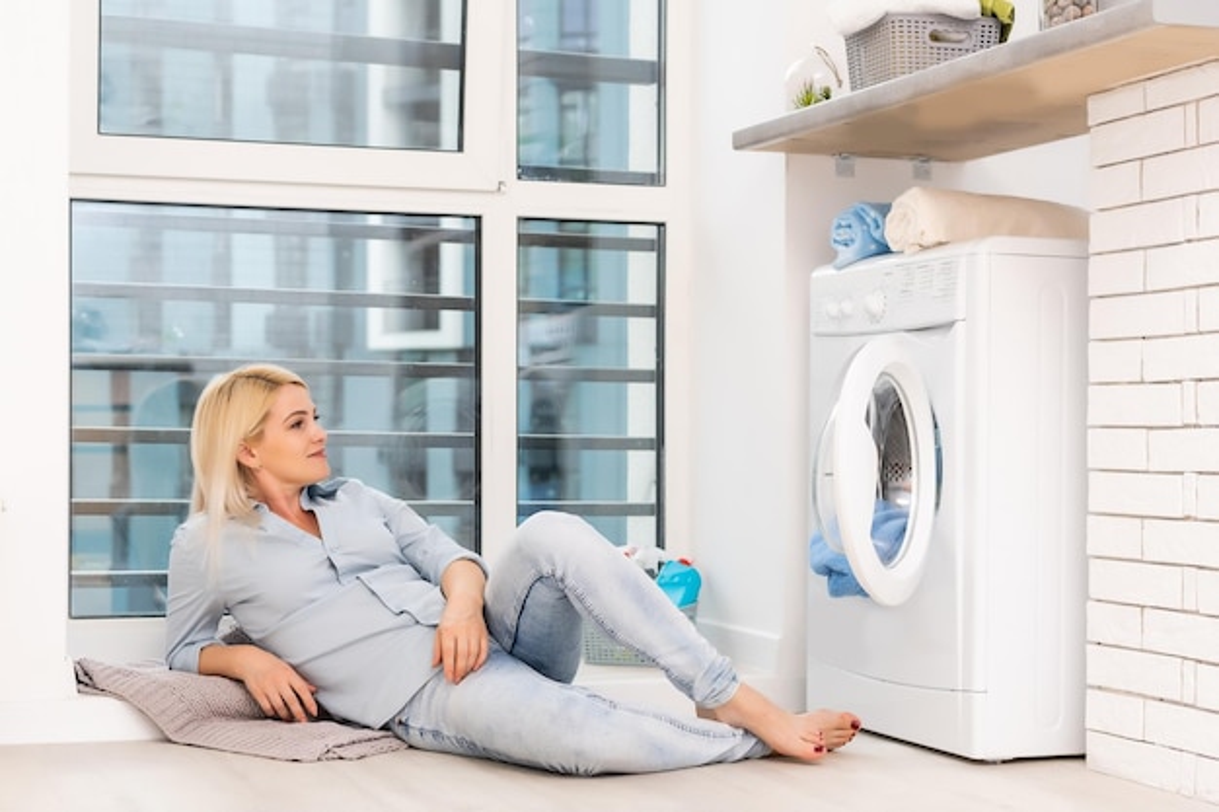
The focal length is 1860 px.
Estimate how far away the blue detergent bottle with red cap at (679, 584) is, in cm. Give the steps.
Edges: (679, 559), (679, 608)
True span ≈ 10.5 cm
Apparent span = 608 − 559 = 49 px
Depth = focal length × true span ÷ apparent span = 1860 × 10.5 ÷ 49 = 398.6 cm
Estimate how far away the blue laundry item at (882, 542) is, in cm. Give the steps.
Edges: (809, 543), (902, 543)
True span ≈ 16.7 cm
Apparent span = 902 − 809 = 93 px
Depth = focal length × true span ÷ apparent span = 1860 × 16.7 ÷ 93 = 334.0 cm
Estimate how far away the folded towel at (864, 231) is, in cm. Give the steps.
Edges: (859, 202), (859, 262)
True span ≈ 11.1 cm
Apparent span = 262 − 202 = 60 px
Depth = focal length × true span ÷ apparent span = 1860 × 11.1 ÷ 60 = 344.1 cm
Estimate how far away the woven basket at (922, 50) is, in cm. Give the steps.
Edges: (847, 66), (997, 20)
True span ≈ 28.1 cm
Apparent span = √((997 − 847)² + (66 − 20)²) = 157 px
Depth = focal length × true span ÷ apparent span = 1860 × 28.1 ÷ 157 = 332.9 cm
